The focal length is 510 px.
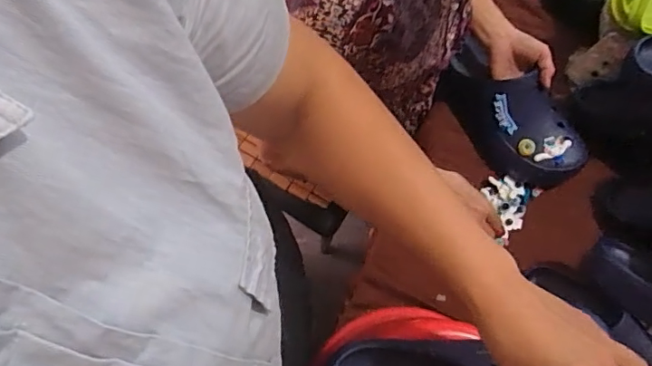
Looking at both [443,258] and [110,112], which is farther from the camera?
[443,258]

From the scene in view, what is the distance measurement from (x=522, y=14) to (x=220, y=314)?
923mm

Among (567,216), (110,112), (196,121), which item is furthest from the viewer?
(567,216)

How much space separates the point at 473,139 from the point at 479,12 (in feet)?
0.656

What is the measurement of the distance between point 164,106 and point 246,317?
109mm

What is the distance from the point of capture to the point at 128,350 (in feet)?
0.629

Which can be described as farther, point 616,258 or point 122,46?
point 616,258

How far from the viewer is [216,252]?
23.2cm

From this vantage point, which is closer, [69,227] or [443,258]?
[69,227]

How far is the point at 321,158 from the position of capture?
37.1cm

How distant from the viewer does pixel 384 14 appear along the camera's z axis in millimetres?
522

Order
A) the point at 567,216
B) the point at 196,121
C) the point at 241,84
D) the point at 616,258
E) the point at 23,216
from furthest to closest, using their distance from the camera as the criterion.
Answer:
the point at 567,216 → the point at 616,258 → the point at 241,84 → the point at 196,121 → the point at 23,216

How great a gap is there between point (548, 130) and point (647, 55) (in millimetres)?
163

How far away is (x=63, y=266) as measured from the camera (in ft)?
0.566

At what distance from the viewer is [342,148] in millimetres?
365

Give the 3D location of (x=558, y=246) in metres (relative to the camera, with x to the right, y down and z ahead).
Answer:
(0.397, 0.109, 0.872)

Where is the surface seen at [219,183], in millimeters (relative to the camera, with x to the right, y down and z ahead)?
(-49, 0, 234)

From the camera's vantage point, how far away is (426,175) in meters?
0.373

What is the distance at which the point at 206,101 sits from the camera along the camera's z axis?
22.7cm

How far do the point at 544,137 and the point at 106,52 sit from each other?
0.734m

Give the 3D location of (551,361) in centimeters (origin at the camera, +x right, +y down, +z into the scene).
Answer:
(15.8, 12.5, 35.7)

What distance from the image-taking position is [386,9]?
521mm

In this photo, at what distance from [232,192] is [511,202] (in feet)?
2.169
